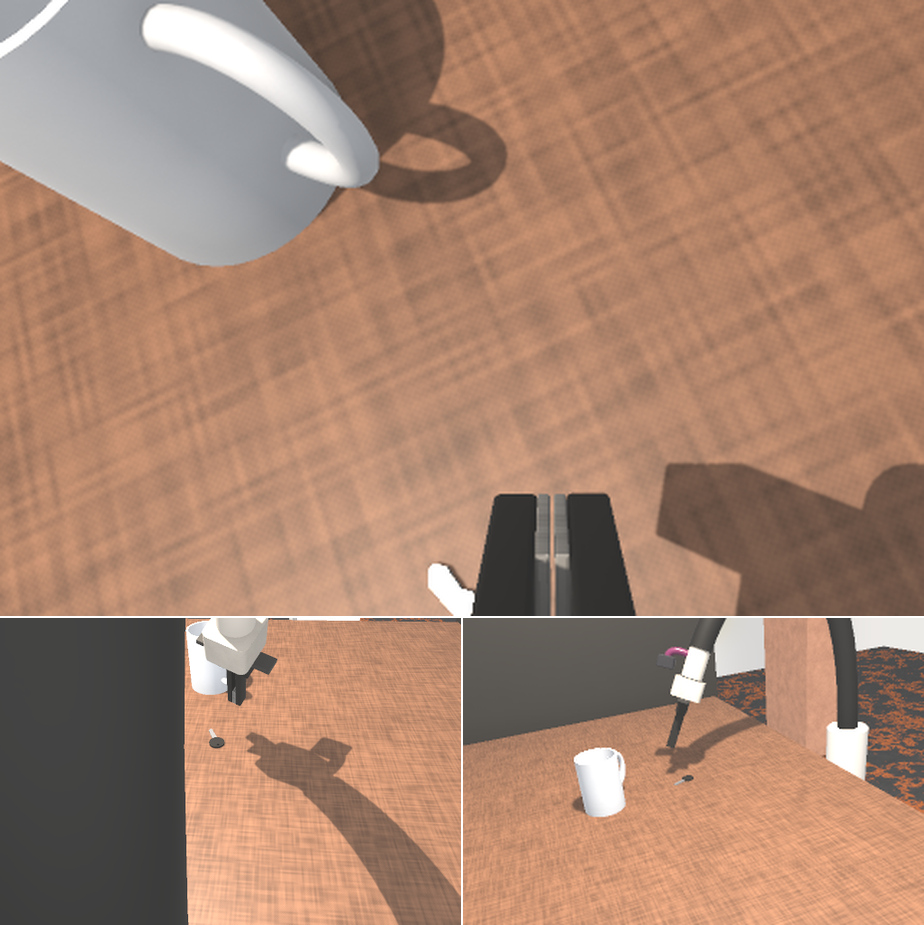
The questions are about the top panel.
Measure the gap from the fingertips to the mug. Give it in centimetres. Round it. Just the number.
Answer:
13
